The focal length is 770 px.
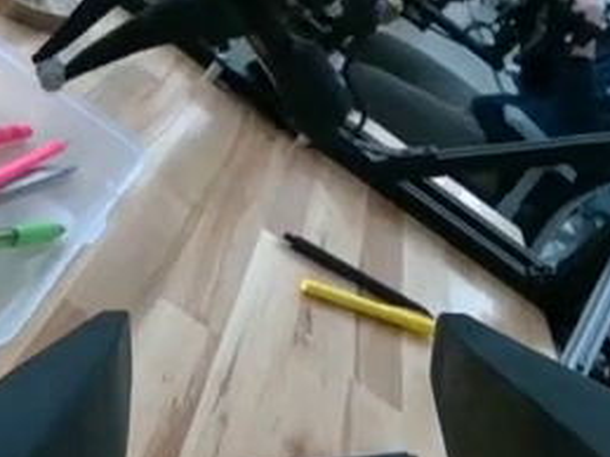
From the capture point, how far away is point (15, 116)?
46.1cm

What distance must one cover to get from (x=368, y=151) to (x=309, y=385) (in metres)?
0.346

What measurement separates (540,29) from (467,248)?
1.245 metres

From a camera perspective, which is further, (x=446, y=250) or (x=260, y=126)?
(x=446, y=250)

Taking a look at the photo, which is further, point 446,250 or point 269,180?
point 446,250

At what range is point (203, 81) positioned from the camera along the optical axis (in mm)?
705

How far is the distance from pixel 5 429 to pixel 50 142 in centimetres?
40.7

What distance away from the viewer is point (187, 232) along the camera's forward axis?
1.649ft

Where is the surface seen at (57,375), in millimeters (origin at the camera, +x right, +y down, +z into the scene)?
(-27, 16, 81)

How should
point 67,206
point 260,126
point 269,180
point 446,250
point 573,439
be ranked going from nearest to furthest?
point 573,439 < point 67,206 < point 269,180 < point 260,126 < point 446,250

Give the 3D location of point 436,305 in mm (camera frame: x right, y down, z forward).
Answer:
(110, 65, 666)

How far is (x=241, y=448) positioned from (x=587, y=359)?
45.4cm

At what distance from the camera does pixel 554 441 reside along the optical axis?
77mm

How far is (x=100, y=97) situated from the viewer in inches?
22.03

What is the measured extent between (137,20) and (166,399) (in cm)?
18.5

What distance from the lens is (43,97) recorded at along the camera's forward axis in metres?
0.461

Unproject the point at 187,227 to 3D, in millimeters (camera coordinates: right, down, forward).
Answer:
(-80, -1, 507)

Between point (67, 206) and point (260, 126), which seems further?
point (260, 126)

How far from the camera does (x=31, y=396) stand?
0.075 metres

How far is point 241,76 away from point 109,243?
0.327 m

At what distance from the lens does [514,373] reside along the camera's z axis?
8.8cm

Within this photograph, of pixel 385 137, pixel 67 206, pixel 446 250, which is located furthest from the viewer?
pixel 385 137

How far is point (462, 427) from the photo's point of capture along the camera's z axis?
0.097 m
